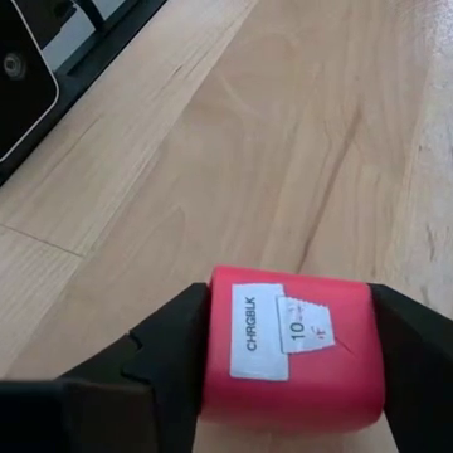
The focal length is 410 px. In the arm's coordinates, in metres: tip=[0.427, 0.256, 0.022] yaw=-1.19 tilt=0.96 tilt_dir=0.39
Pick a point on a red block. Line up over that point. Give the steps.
Red block: pixel (295, 342)
Going straight down, the gripper lands at: (282, 297)
Gap right in the picture ~ 0.000 m
Gap up in the picture ~ -0.018 m
Picture right, in the arm's axes = (cos(yaw), sin(yaw)) = (cos(-1.19), sin(-1.19)) = (0.372, -0.928)
Picture up, in the arm's axes = (-sin(yaw), cos(yaw)) = (0.928, 0.372)
Move = gap right * picture right + gap up * picture up = 0.000 * (0.372, -0.928) + (-0.018) * (0.928, 0.372) = (-0.017, -0.007) m
New position = tip + move = (0.427, 0.256) + (-0.017, -0.007) = (0.410, 0.249) m
Distance to move = sqrt((-0.017)**2 + (-0.007)**2) = 0.018 m
Lined up before the move (within 0.02 m)? 0.018 < 0.02, so yes
